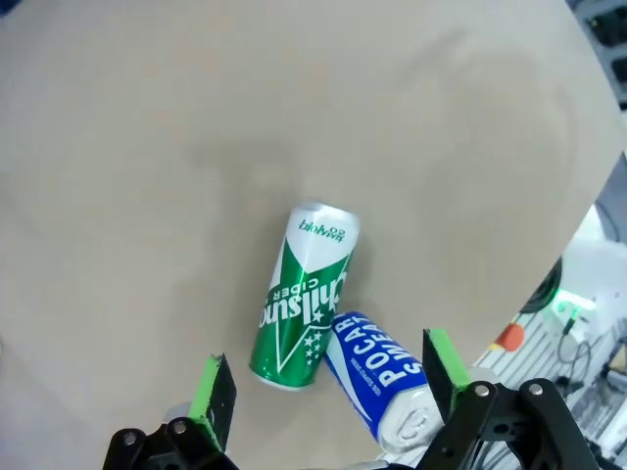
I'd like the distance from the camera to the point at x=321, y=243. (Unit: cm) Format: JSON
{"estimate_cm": 23.7}
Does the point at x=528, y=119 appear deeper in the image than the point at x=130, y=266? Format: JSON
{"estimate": true}
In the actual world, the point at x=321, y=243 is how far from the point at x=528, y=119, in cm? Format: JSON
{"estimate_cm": 30.2}
